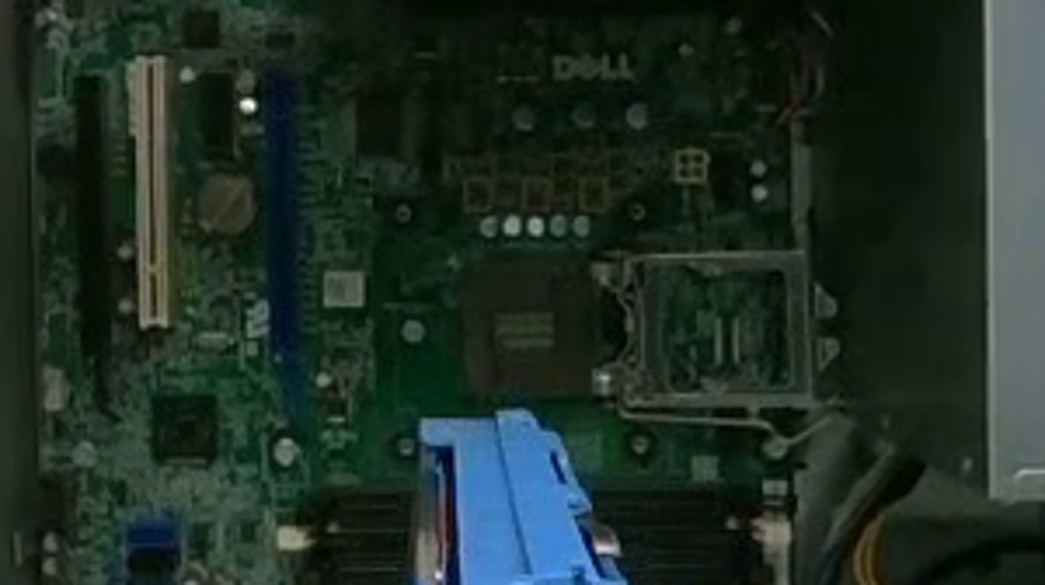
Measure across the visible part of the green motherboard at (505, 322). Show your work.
True span ≈ 24.2 cm
Edge pixels: (43, 322), (809, 322)
Span in the image = 809 - 43 = 766 px
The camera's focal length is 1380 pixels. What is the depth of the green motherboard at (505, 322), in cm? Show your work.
Distance = focal length × true span / span in the image = 1380 × 24.2 / 766 = 43.6 cm
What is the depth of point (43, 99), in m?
0.443
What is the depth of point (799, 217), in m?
0.435
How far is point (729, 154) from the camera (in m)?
0.438
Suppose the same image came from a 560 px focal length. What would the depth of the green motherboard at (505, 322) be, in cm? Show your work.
Distance = focal length × true span / span in the image = 560 × 24.2 / 766 = 17.7 cm
